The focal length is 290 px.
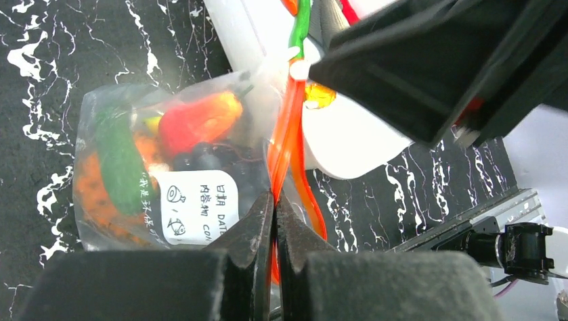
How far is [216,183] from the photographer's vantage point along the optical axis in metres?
0.163

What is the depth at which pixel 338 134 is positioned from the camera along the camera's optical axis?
0.467 m

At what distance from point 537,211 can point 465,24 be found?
0.802 metres

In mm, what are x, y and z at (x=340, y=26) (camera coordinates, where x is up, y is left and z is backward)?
(214, -91, -467)

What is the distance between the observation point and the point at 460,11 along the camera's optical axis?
0.365 feet

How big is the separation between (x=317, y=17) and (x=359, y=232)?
34.9cm

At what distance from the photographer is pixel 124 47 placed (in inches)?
13.71

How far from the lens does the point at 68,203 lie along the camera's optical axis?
0.969ft

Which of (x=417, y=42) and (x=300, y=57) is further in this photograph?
(x=300, y=57)

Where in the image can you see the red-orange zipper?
(288, 126)

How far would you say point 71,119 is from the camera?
310 mm

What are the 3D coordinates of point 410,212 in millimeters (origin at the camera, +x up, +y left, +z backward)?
(-91, -221, -511)

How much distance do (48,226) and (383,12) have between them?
0.349 m

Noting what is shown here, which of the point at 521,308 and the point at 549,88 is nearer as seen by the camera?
the point at 549,88

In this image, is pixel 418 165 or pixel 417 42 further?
pixel 418 165

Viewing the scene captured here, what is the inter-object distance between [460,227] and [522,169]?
286 millimetres

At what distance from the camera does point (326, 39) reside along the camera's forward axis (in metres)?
0.467

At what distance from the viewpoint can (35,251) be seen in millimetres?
277
